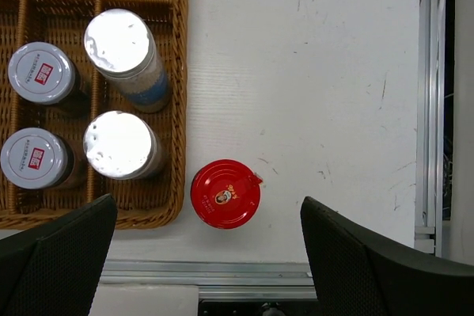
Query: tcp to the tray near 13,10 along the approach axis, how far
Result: 31.7 centimetres more.
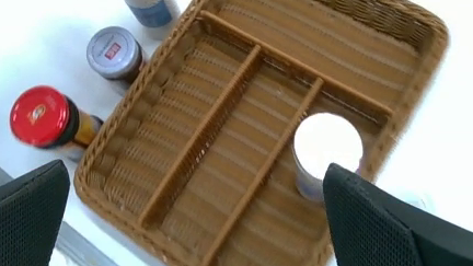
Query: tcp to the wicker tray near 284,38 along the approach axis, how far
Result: 36.2 centimetres more.
